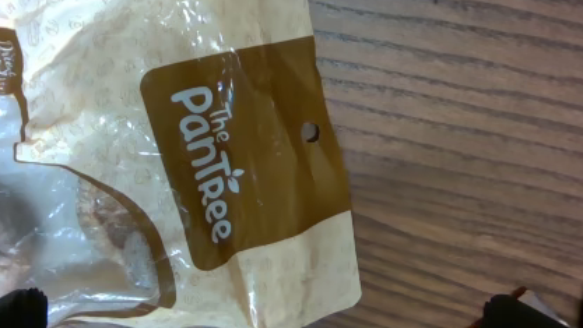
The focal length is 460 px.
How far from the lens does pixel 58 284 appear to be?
0.514 feet

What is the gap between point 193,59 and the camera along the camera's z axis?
5.62 inches

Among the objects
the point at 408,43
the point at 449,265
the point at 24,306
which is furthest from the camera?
the point at 449,265

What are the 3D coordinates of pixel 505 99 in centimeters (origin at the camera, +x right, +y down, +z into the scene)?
(8.2, -2.5, 17.8)

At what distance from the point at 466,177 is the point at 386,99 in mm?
46

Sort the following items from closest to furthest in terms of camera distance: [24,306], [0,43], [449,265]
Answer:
[24,306] < [0,43] < [449,265]

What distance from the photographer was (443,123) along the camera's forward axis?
0.178 m

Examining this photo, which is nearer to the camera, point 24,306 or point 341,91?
point 24,306

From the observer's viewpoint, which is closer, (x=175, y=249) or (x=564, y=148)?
(x=175, y=249)

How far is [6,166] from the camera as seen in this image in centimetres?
14.7

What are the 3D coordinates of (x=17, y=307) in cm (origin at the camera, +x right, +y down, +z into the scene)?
(-5.2, 2.7, 8.4)

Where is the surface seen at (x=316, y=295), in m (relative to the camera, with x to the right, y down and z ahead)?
(0.010, 0.053, 0.186)

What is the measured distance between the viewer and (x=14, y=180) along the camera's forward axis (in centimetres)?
14.8

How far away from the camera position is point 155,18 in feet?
0.465

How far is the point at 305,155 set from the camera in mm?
165

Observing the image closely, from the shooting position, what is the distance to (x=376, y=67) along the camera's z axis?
17.0 cm

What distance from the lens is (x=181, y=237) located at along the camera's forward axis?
0.148m

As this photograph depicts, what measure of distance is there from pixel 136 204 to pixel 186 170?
20mm

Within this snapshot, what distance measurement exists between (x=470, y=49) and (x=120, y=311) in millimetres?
161

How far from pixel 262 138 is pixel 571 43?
12.3 cm

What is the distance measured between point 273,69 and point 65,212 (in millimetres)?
86

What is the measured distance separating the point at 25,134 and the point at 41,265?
0.046 metres

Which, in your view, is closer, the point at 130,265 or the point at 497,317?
the point at 497,317
